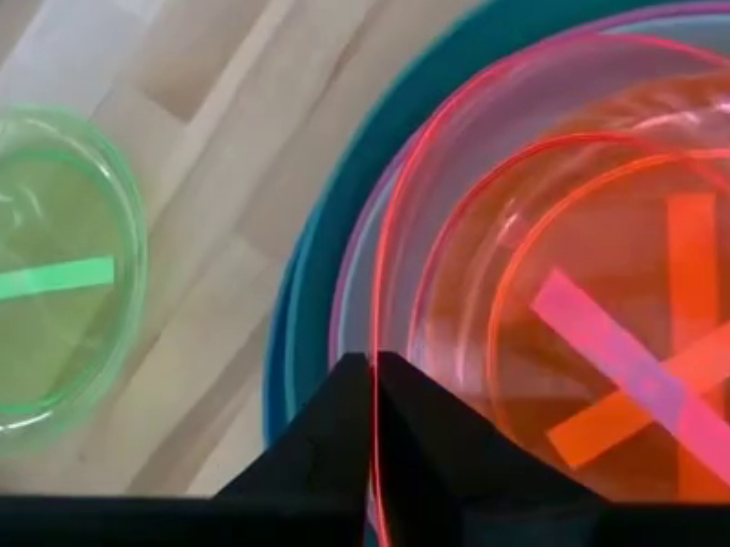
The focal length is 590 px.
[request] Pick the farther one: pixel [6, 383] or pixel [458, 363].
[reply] Pixel [6, 383].
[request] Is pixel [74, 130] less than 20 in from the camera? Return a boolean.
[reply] True
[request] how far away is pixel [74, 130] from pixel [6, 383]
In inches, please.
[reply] Around 5 in.
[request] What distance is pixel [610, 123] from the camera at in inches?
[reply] Around 7 in.
